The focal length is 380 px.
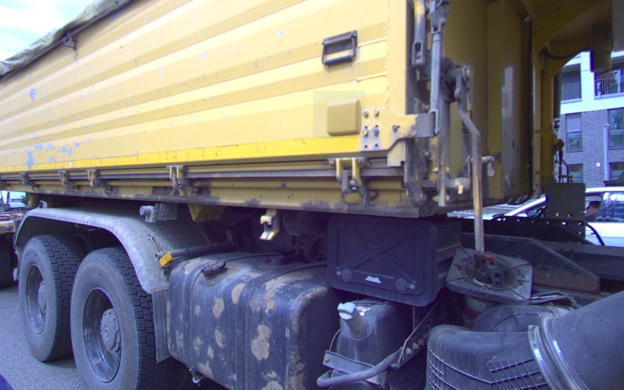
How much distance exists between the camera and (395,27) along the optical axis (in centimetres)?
113

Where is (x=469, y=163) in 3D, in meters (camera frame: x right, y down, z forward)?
(0.41, -0.08, 1.03)

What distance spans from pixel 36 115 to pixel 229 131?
209 cm

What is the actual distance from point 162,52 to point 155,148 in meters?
0.65

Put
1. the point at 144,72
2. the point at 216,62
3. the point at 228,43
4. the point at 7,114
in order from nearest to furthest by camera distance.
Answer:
the point at 228,43
the point at 216,62
the point at 144,72
the point at 7,114

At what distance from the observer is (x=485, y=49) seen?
123 cm

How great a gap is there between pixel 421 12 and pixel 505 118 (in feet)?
1.37

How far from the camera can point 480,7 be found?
1.26 meters

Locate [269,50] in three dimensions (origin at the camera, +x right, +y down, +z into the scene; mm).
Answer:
(-158, -522, 1396)

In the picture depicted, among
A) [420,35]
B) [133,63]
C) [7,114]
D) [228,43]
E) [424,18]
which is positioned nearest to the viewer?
[424,18]

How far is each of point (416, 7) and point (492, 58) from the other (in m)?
0.34

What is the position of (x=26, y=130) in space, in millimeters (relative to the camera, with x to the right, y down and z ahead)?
(-2393, -530, 3046)

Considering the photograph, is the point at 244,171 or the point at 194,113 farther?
the point at 194,113

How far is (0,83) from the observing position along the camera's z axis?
3588 mm

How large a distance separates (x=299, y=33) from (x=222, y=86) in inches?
26.1

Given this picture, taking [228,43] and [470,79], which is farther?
[228,43]

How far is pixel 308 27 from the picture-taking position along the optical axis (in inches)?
50.8

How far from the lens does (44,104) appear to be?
110 inches

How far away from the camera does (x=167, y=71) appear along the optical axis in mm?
1522

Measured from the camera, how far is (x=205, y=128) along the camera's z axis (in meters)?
1.88

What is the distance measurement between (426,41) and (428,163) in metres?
0.33

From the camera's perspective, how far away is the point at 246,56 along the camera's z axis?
1.44m

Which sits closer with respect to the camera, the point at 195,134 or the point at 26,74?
the point at 195,134
